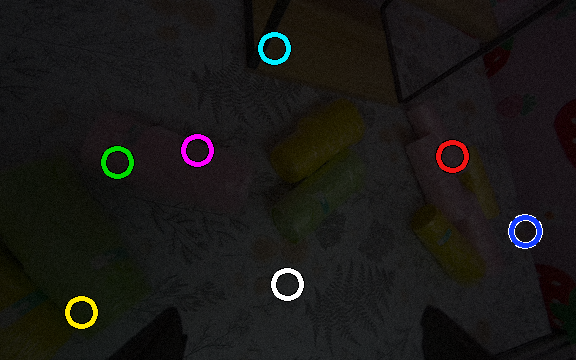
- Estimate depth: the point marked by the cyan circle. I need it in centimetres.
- 35.7 centimetres.
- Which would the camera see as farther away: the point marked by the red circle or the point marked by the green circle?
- The point marked by the red circle.
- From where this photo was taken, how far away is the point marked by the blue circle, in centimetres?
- 58.1 centimetres.
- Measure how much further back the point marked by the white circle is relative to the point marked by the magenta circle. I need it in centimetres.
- 5.6 centimetres.
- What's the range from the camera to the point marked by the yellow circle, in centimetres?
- 19.7 centimetres.
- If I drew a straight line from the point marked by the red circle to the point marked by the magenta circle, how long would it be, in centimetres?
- 40.4 centimetres.
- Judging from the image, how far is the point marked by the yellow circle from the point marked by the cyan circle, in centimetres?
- 33.7 centimetres.
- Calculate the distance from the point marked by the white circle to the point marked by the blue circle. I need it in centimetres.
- 65.2 centimetres.
